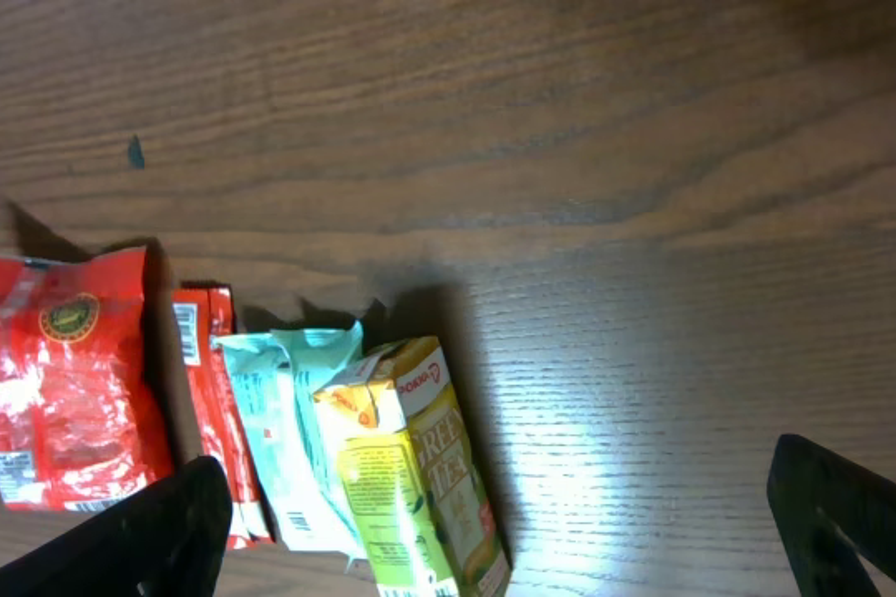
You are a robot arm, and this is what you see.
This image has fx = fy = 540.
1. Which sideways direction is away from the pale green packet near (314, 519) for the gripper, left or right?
right
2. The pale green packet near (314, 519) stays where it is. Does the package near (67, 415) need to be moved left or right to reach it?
right
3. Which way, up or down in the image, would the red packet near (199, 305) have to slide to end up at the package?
down
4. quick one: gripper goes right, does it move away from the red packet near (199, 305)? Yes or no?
yes
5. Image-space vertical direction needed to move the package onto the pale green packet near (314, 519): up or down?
down
